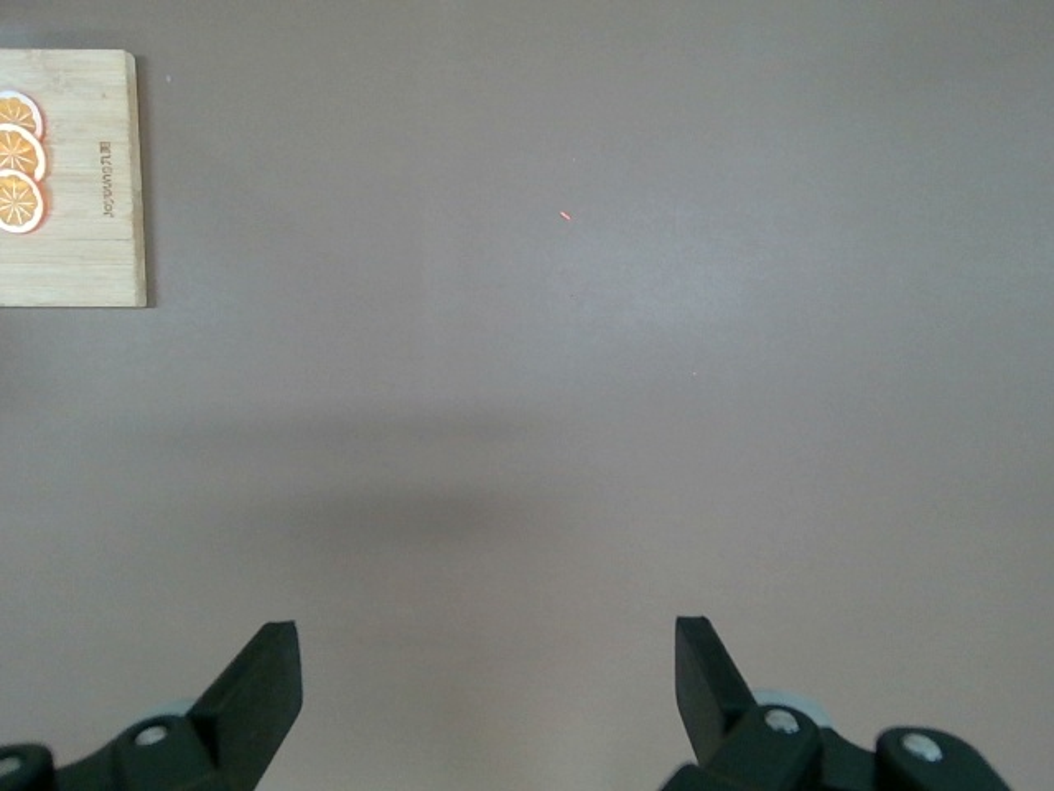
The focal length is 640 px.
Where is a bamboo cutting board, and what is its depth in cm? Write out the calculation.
Pixel: (71, 213)
Endpoints: (73, 50), (73, 305)
Apparent size = 305 - 50 = 255 px
Real size: about 23.5 cm
Distance = focal length * real size / apparent size = 640 * 23.5 / 255 = 59.0 cm
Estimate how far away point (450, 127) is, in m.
0.599
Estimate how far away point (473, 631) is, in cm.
65.0
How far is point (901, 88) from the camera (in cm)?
58.1
